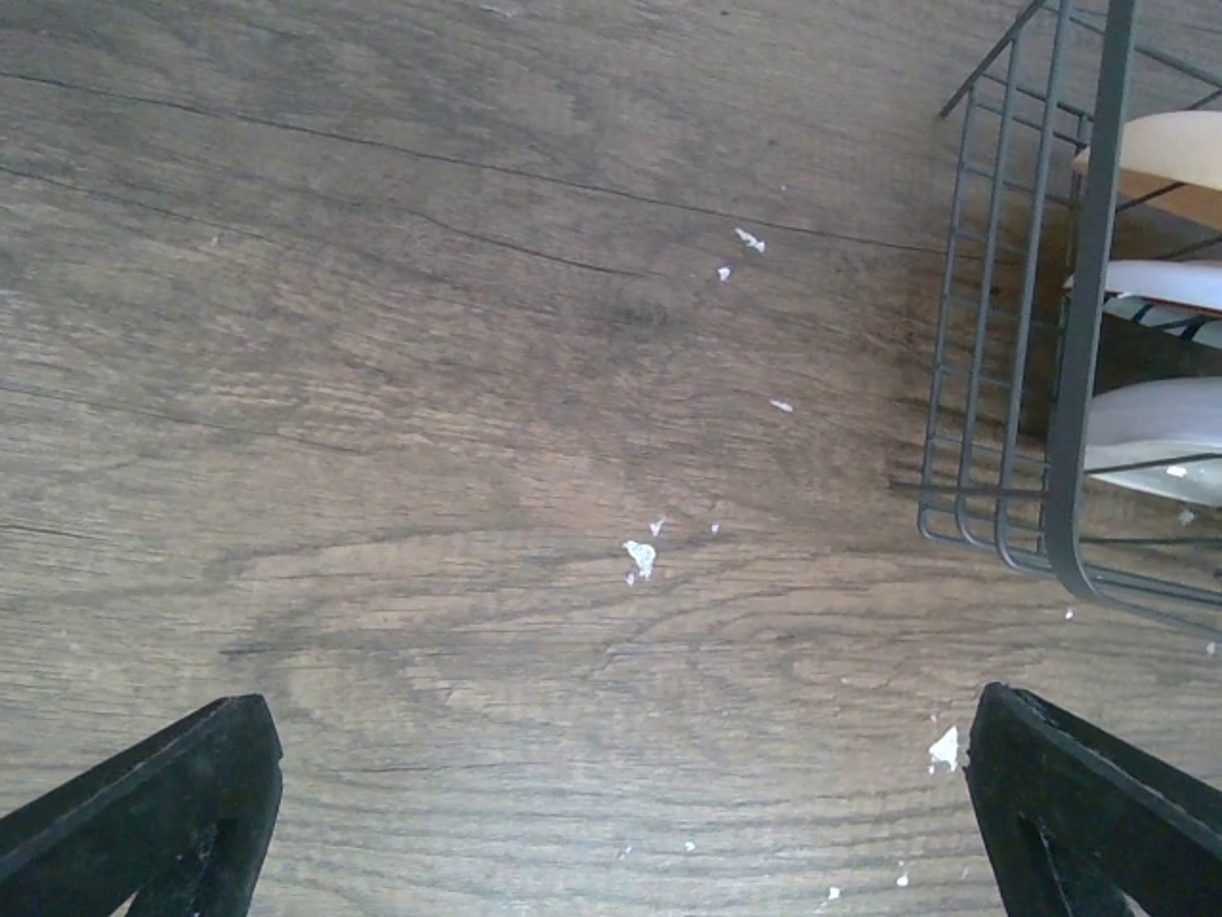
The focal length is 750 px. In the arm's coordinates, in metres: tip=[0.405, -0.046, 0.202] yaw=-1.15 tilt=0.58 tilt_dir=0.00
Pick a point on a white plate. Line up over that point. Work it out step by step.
White plate: at (1165, 421)
Where the gripper would land: (491, 602)
Offset right in the picture ≈ 0.203 m
Offset up in the picture ≈ 0.058 m
Picture right, in the arm's axes = (cos(yaw), sin(yaw)) = (cos(-1.15), sin(-1.15)) = (0.408, -0.913)
Picture up, in the arm's axes = (-sin(yaw), cos(yaw)) = (0.913, 0.408)
Move = offset right * picture right + offset up * picture up = 0.203 * (0.408, -0.913) + 0.058 * (0.913, 0.408) = (0.136, -0.162) m
Target = tip + move = (0.405, -0.046) + (0.136, -0.162) = (0.541, -0.208) m
Length of the move = sqrt(0.136^2 + (-0.162)^2) = 0.212 m
Lined up before the move (within 0.02 m)? 0.212 >= 0.02, so no
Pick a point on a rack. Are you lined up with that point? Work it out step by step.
Rack: at (1024, 348)
Where the gripper would land: (491, 602)
Offset right in the picture ≈ 0.176 m
Offset up in the picture ≈ 0.087 m
Picture right, in the arm's axes = (cos(yaw), sin(yaw)) = (cos(-1.15), sin(-1.15)) = (0.408, -0.913)
Picture up, in the arm's axes = (-sin(yaw), cos(yaw)) = (0.913, 0.408)
Move = offset right * picture right + offset up * picture up = 0.176 * (0.408, -0.913) + 0.087 * (0.913, 0.408) = (0.151, -0.125) m
Target = tip + move = (0.405, -0.046) + (0.151, -0.125) = (0.556, -0.171) m
Length of the move = sqrt(0.151^2 + (-0.125)^2) = 0.196 m
Lined up (within 0.02 m)? 0.196 >= 0.02, so no
